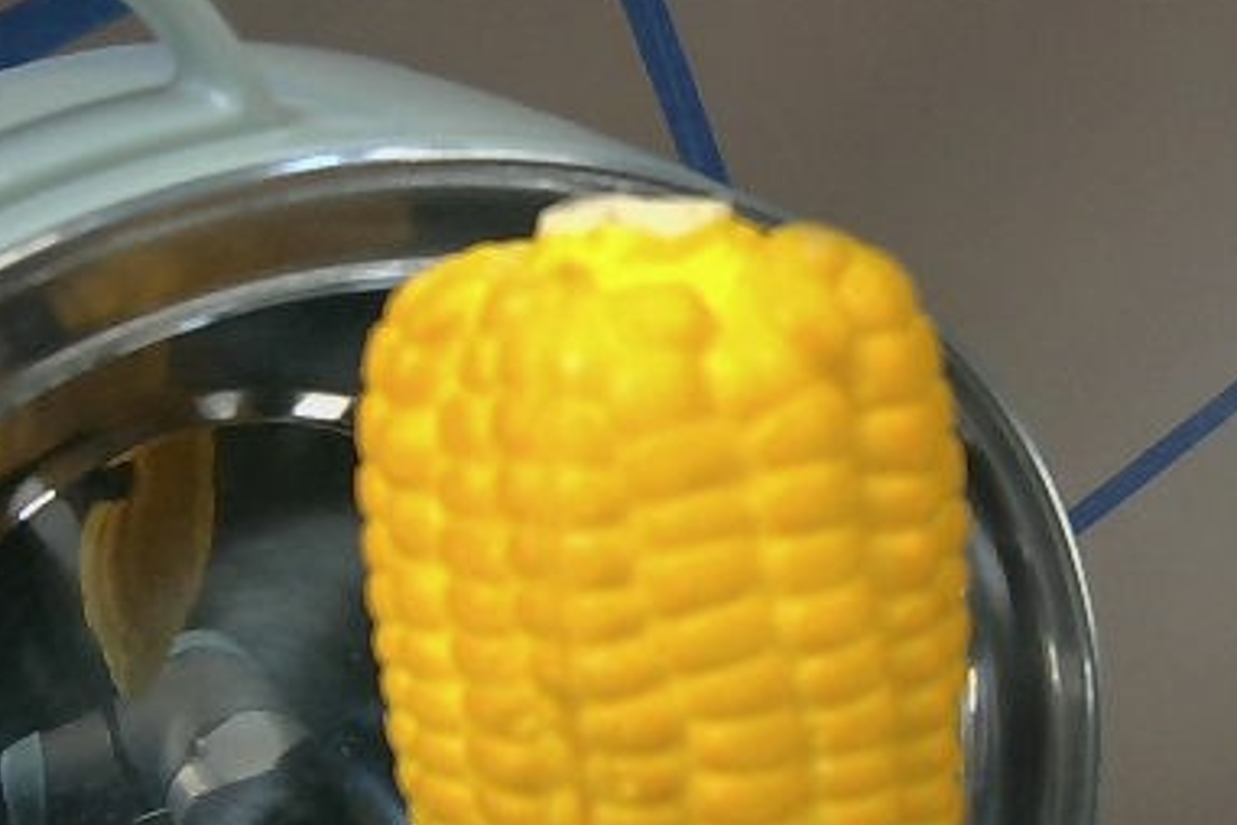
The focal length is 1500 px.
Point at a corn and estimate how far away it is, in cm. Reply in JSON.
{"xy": [660, 485], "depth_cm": 10.7}
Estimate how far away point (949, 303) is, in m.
0.385
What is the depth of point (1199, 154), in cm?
41.1
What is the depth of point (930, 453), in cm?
11.5
